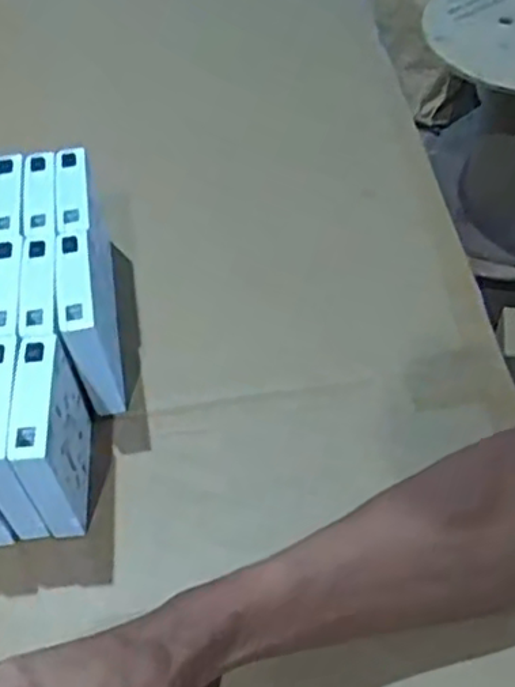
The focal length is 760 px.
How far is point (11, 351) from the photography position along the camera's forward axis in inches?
17.04

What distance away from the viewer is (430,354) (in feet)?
1.702

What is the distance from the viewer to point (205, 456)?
0.477 m

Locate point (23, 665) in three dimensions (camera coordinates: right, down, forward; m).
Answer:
(-0.096, 0.132, 0.297)

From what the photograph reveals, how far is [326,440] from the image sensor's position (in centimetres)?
48.7

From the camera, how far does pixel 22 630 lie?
0.406 meters

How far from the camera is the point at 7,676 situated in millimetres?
293

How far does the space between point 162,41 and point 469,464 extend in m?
0.732

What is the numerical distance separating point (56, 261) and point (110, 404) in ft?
0.313

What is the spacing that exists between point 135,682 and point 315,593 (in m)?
0.095

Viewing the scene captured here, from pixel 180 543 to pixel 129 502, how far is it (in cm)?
4.1

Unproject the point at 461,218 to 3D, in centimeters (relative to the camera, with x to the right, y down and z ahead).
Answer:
(31.4, -18.8, 120.5)

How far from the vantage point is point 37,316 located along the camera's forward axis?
17.83 inches

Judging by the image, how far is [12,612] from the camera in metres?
0.413

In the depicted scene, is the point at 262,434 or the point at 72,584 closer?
the point at 72,584

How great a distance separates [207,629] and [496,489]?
0.520ft

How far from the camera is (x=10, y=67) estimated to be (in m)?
0.955

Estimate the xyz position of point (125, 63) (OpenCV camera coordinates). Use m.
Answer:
(-0.159, -0.332, 0.961)

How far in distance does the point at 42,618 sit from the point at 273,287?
0.430 metres
